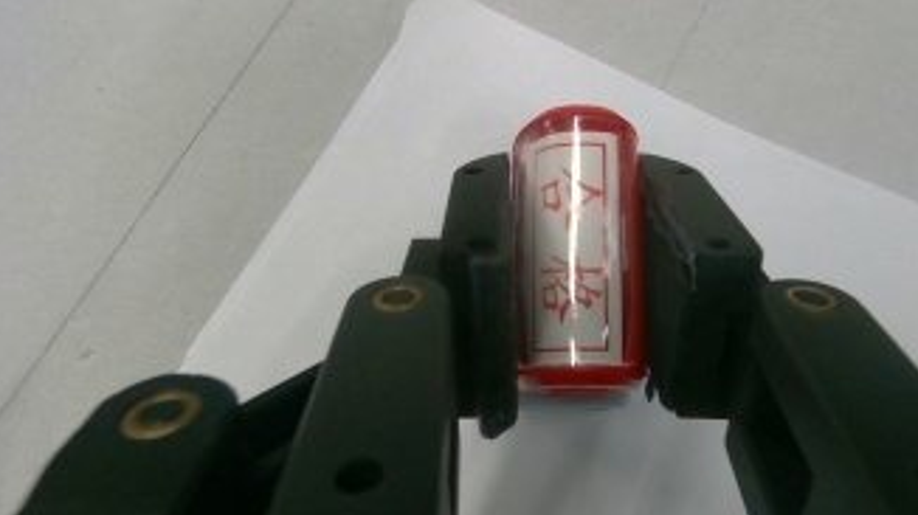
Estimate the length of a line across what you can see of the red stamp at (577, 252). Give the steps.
Actual span: about 4.9 cm
Edge pixels: (573, 105), (582, 389)
Apparent span = sqrt((582 - 573)^2 + (389 - 105)^2) = 284 px
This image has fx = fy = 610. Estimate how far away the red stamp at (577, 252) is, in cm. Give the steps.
Depth = focal length * actual span / apparent span = 610 * 4.9 / 284 = 10.5 cm
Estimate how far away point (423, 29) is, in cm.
14.7
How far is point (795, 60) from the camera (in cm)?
14.6
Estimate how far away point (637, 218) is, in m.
0.106
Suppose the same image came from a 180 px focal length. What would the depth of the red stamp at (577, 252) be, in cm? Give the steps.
Depth = focal length * actual span / apparent span = 180 * 4.9 / 284 = 3.1 cm
